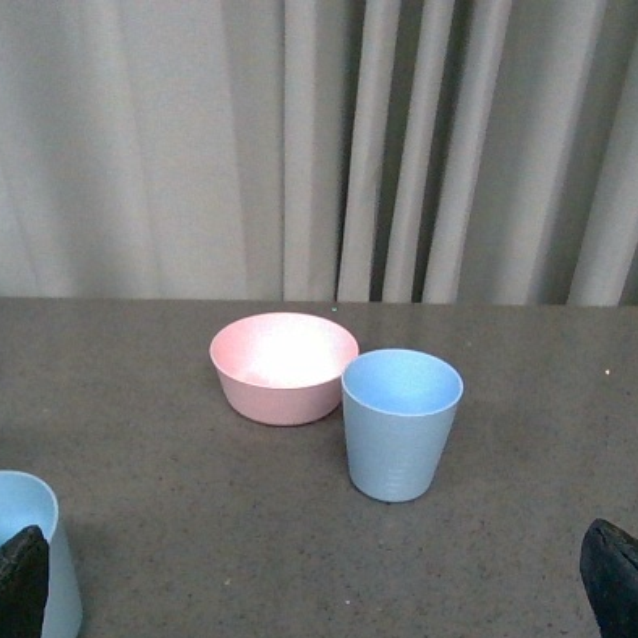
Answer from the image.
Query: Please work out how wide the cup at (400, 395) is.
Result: My estimate is 6.8 cm.
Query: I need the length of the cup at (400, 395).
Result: I'd say 10.3 cm.
